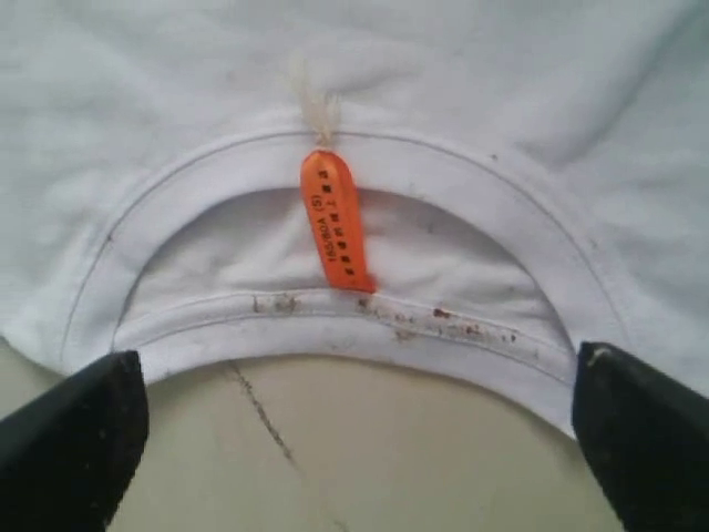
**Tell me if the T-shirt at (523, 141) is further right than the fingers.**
yes

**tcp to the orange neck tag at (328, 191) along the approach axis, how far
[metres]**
0.071 m

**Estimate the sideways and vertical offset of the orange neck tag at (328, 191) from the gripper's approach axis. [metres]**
left by 0.010 m; up by 0.025 m

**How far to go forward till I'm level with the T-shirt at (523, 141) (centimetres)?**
7.2 cm

